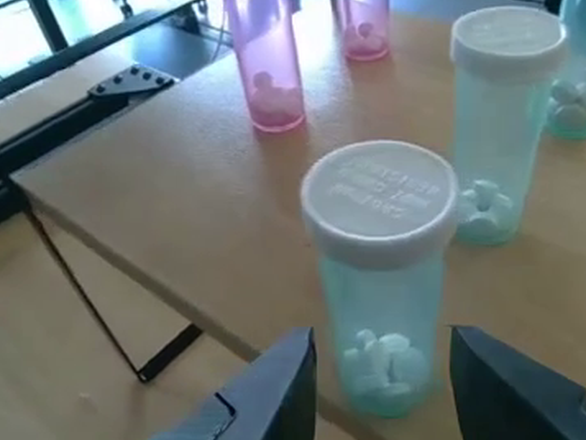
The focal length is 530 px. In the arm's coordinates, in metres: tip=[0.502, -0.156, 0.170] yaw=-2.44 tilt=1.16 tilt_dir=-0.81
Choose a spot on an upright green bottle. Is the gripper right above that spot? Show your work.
Upright green bottle: pixel (379, 271)
Where the gripper would land: (394, 345)
Gap right in the picture: about -0.002 m
Gap up in the picture: about -0.001 m
Picture right, in the arm's axes = (cos(yaw), sin(yaw)) = (cos(-2.44), sin(-2.44)) = (-0.764, -0.645)
Picture up, in the arm's axes = (-sin(yaw), cos(yaw)) = (0.645, -0.764)
Move = gap right * picture right + gap up * picture up = -0.002 * (-0.764, -0.645) + (-0.001) * (0.645, -0.764) = (0.001, 0.002) m
New position = tip + move = (0.502, -0.156) + (0.001, 0.002) = (0.503, -0.154) m
Length of the move = sqrt(0.001^2 + 0.002^2) = 0.002 m
Lined up (within 0.02 m)? 0.002 < 0.02, so yes
